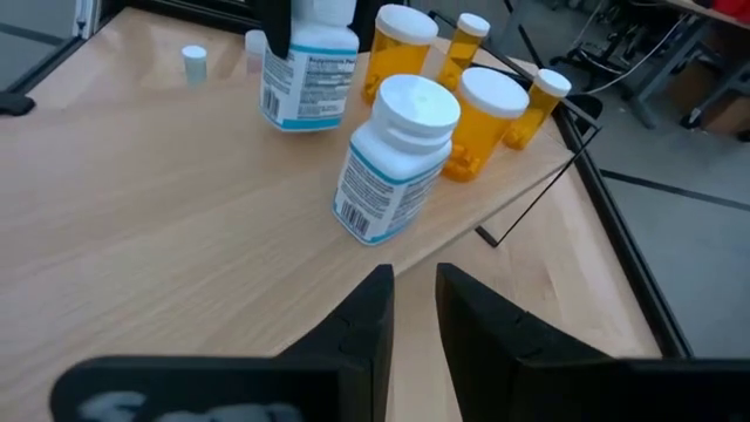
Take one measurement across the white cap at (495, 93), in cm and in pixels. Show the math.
Physical span ≈ 4.3 cm
Opposite edges: (461, 76), (525, 108)
Apparent span = √((525 - 461)² + (108 - 76)²) = 72 px
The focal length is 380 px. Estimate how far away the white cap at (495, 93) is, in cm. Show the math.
Depth = focal length · physical span / apparent span = 380 · 4.3 / 72 = 22.7 cm
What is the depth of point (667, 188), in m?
2.271
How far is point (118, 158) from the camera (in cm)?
20.9
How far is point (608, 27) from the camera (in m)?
3.263
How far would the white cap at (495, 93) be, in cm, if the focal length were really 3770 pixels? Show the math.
Depth = focal length · physical span / apparent span = 3770 · 4.3 / 72 = 225.2 cm
